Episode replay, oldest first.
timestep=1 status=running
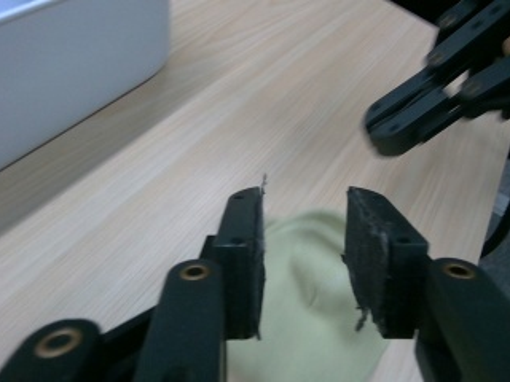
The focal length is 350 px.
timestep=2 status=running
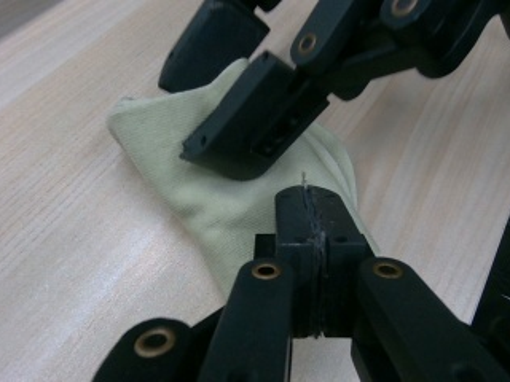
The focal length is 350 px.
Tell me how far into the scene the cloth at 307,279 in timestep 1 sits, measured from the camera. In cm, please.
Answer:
18.8 cm.
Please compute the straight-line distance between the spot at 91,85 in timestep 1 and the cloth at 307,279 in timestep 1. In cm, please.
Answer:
~16.1 cm
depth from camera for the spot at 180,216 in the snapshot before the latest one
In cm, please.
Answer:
The camera is 19.5 cm from the spot at 180,216 in the snapshot before the latest one.
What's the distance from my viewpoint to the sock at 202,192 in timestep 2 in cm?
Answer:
The sock at 202,192 in timestep 2 sits about 11.8 cm away.
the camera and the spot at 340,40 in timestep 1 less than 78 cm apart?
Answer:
Yes
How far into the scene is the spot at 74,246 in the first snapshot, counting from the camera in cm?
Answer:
Roughly 17.6 cm.
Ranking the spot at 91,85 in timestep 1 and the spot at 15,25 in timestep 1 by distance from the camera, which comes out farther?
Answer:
It's the spot at 91,85 in timestep 1.
